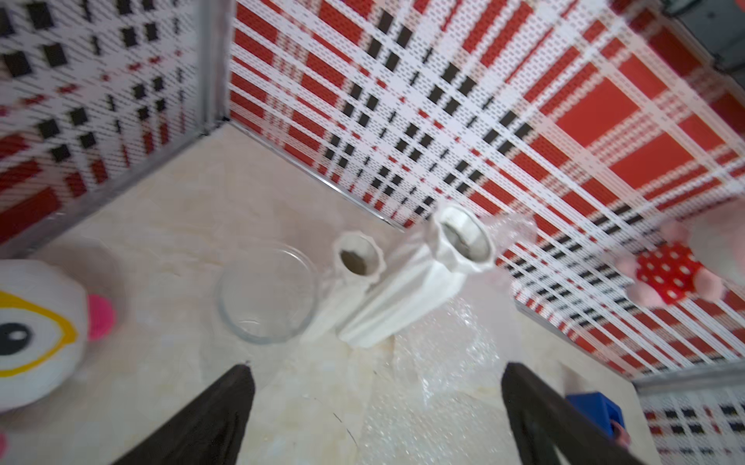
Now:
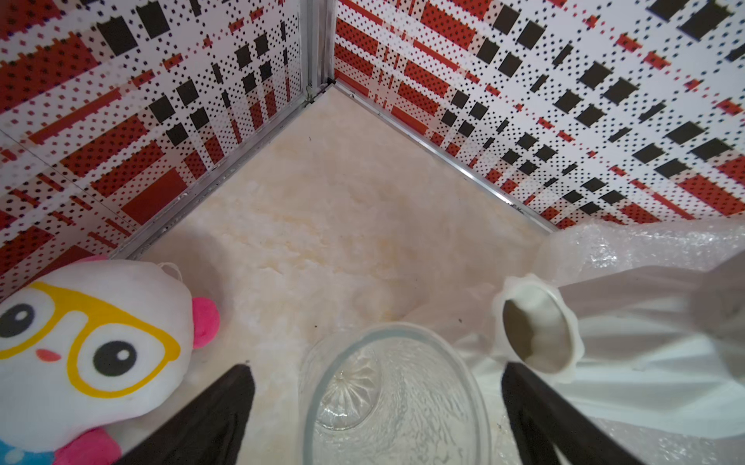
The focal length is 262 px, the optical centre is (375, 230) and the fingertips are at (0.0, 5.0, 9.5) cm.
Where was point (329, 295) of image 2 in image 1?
[229, 291]
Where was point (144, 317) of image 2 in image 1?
[39, 302]
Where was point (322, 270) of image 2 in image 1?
[221, 271]
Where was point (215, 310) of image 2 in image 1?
[110, 308]
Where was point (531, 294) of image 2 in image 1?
[361, 244]
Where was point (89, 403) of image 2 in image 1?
out of view
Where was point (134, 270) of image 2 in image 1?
[24, 266]
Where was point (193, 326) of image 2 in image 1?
[88, 318]
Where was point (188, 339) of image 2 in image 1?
[84, 328]
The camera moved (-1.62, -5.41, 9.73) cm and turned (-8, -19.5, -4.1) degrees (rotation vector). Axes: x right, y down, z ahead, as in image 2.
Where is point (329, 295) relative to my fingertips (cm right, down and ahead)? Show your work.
Same point in image 1: (229, 291)
Lens distortion: small
Corrected for the turn = (229, 291) rotated by (8, 19.5, 4.1) degrees = (330, 242)
Disparity in y = 242 - 295 = -53 px
Pixels from centre = 242 - 230 = 12 px
Depth = (focal length · move down - pixels from centre · move ahead) / disparity = (262 · (-5.41) - 12 · 9.73) / (-53) = (-1417.42 - 116.76) / (-53) = -1534.18 / (-53) = 28.9 cm
Right of the camera ≈ -5.2 cm
Down from the camera ≈ 6.9 cm
From the fingertips = (right, down, depth) - fingertips = (-5.2, 6.9, 28.9) - (0.0, 5.0, 9.5) = (-5.2, 1.9, 19.4) cm
Would closing now pinch that exact spot? no
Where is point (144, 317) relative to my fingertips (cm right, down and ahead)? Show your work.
Same point in image 1: (39, 302)
Lens distortion: small
Corrected for the turn = (39, 302) rotated by (8, 19.5, 4.1) degrees = (209, 235)
Disparity in y = 235 - 317 = -82 px
Pixels from centre = 235 - 230 = 5 px
Depth = (focal length · move down - pixels from centre · move ahead) / disparity = (262 · (-5.41) - 5 · 9.73) / (-82) = (-1417.42 - 48.65) / (-82) = -1466.07 / (-82) = 17.9 cm
Right of the camera ≈ -15.9 cm
Down from the camera ≈ 5.6 cm
From the fingertips = (right, down, depth) - fingertips = (-15.9, 5.6, 17.9) - (0.0, 5.0, 9.5) = (-15.9, 0.6, 8.4) cm
Would closing now pinch that exact spot? no
